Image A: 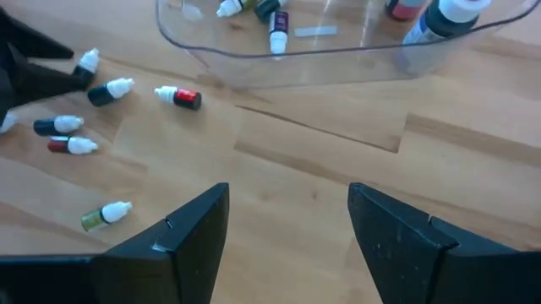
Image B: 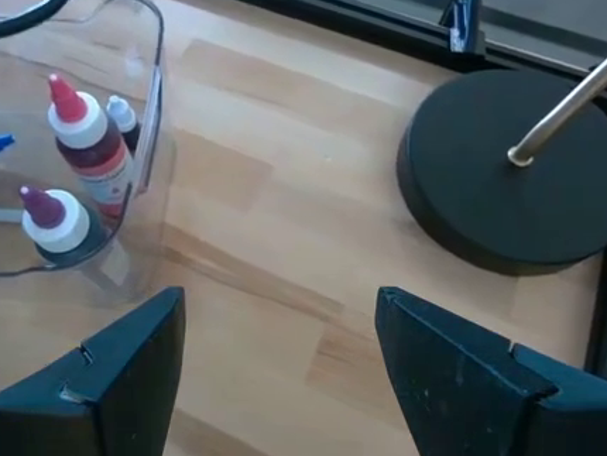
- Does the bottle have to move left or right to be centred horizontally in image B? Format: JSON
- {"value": "right"}
